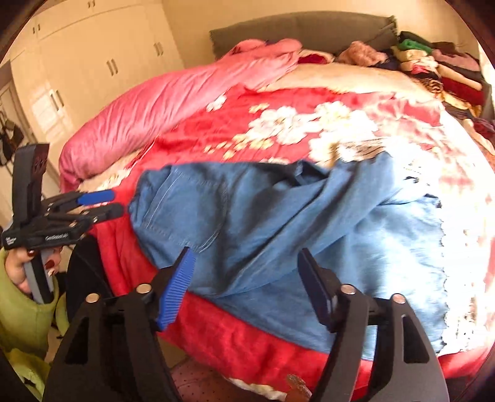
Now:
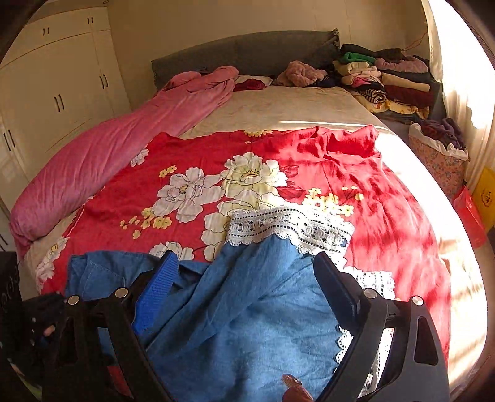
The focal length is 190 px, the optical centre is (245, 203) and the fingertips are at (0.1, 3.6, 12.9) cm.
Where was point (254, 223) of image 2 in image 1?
[361, 146]
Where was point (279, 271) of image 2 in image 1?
[394, 182]
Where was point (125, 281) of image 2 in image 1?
[226, 185]
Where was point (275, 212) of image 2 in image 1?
[378, 139]
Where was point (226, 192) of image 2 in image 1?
[324, 127]
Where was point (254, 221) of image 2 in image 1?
[361, 145]
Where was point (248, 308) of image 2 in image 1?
[372, 211]
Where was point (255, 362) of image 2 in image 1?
[382, 269]
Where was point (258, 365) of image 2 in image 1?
[386, 273]
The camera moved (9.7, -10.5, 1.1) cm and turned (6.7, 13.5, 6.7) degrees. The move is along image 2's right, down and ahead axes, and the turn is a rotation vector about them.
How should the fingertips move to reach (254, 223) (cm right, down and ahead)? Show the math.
Same point in image 1: (361, 146)
Lens distortion: too large to triangulate
Depth by eye ≈ 28.9 cm
Right of the camera = (x - centre x) * depth / focal length = (254 - 245) * 28.9 / 190 = 1.4 cm
Down from the camera = (y - centre y) * depth / focal length = (223 - 203) * 28.9 / 190 = 3.0 cm
Offset = (right, down, depth) - fingertips = (1.4, 3.0, 28.9) - (0.1, 3.6, 12.9) = (1.3, -0.6, 16.0) cm
Between the fingers? no
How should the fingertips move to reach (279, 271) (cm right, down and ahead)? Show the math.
Same point in image 1: (394, 182)
Lens distortion: too large to triangulate
Depth by eye ≈ 21.7 cm
Right of the camera ≈ 4.1 cm
Down from the camera ≈ 8.3 cm
Offset = (right, down, depth) - fingertips = (4.1, 8.3, 21.7) - (0.1, 3.6, 12.9) = (4.0, 4.7, 8.8) cm
Between the fingers? no
